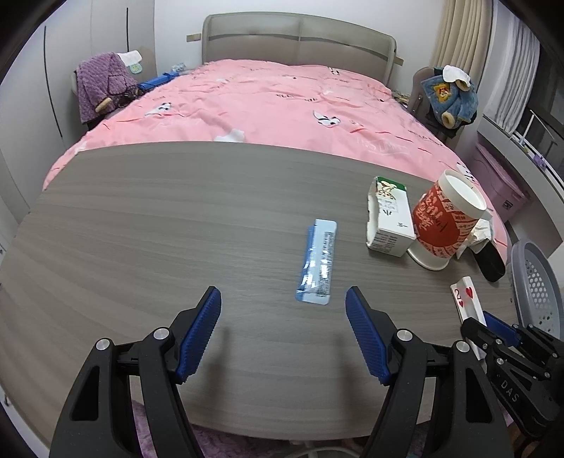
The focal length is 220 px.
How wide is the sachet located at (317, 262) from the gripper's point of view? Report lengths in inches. My estimate is 0.9 inches.
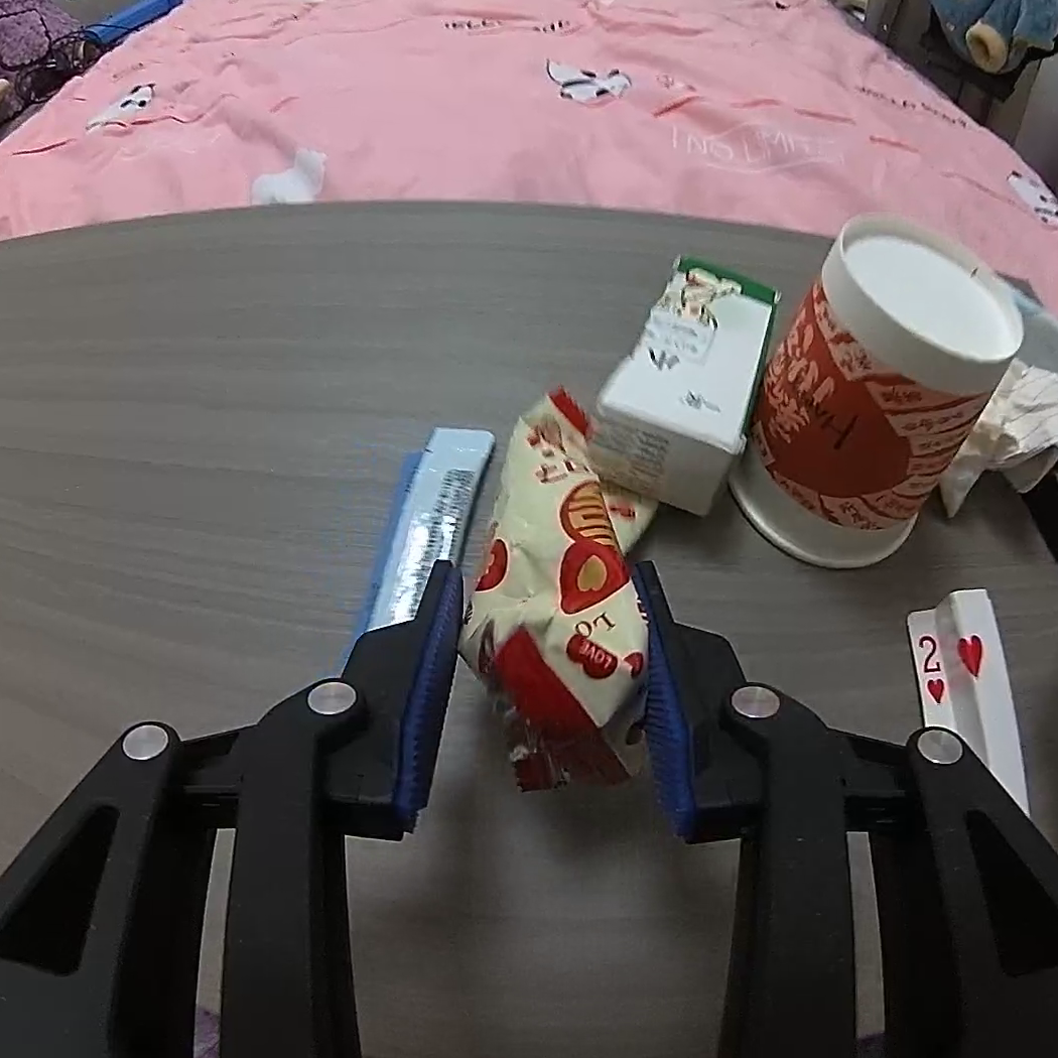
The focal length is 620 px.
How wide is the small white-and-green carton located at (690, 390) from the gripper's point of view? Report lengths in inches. My estimate is 1.4 inches.
